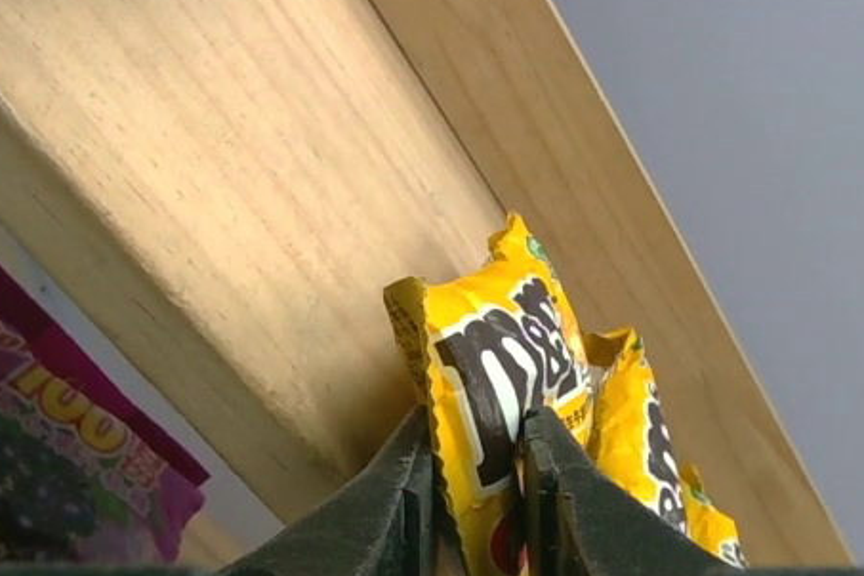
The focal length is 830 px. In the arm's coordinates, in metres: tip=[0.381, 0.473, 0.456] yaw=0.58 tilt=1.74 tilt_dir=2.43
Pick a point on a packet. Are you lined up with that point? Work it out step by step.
Packet: at (489, 332)
Where the gripper would land, going straight down: (398, 461)
Offset right in the picture ≈ -0.012 m (measured in the arm's xy plane; from this camera angle, the point appears right of the landing spot)
Offset up in the picture ≈ 0.005 m
Picture right, in the arm's axes = (cos(yaw), sin(yaw)) = (cos(0.58), sin(0.58)) = (0.836, 0.548)
Picture up, in the arm's axes = (-sin(yaw), cos(yaw)) = (-0.548, 0.836)
Move = offset right × picture right + offset up × picture up = -0.012 × (0.836, 0.548) + 0.005 × (-0.548, 0.836) = (-0.013, -0.002) m
Target = tip + move = (0.381, 0.473) + (-0.013, -0.002) = (0.368, 0.471) m
Distance to move = √((-0.013)² + (-0.002)²) = 0.013 m
Lined up (within 0.02 m)? 0.013 < 0.02, so yes
